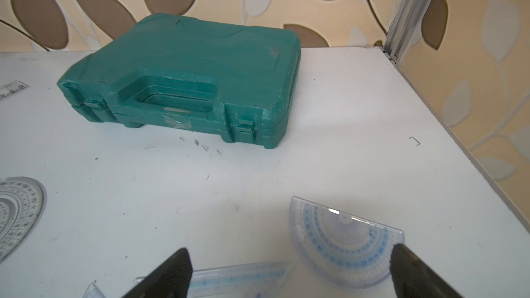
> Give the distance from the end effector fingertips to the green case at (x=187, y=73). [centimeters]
Roughly 22.5 cm.
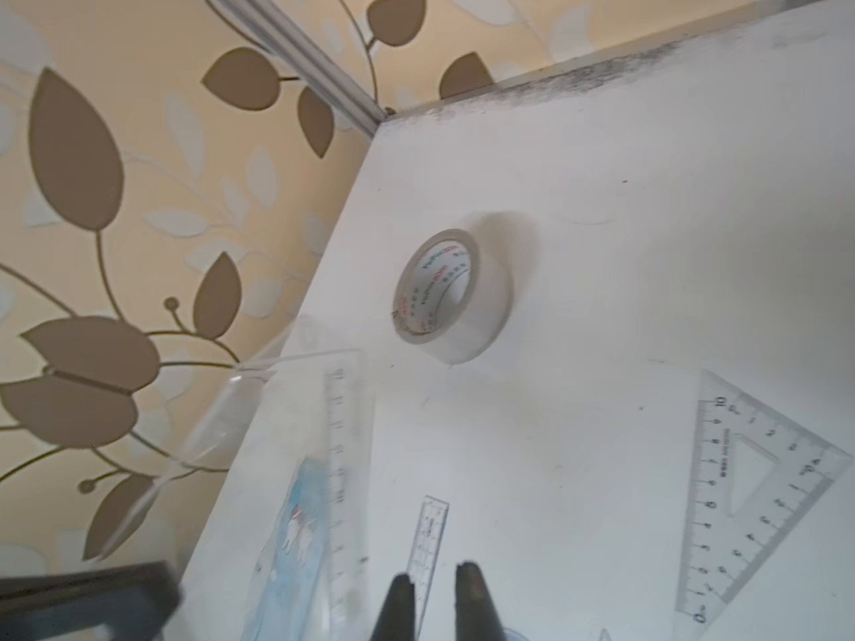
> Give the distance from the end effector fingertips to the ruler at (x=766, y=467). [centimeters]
Roughly 20.3 cm.
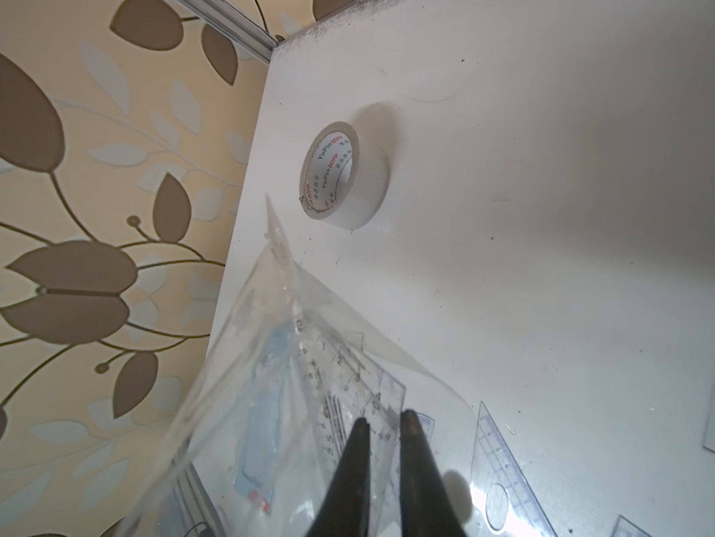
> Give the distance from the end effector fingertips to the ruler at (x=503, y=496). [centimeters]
Roughly 16.9 cm.
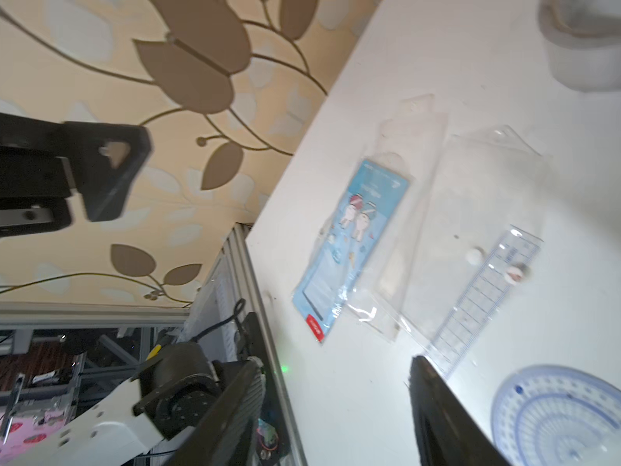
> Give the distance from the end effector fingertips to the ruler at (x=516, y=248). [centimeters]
Roughly 18.1 cm.
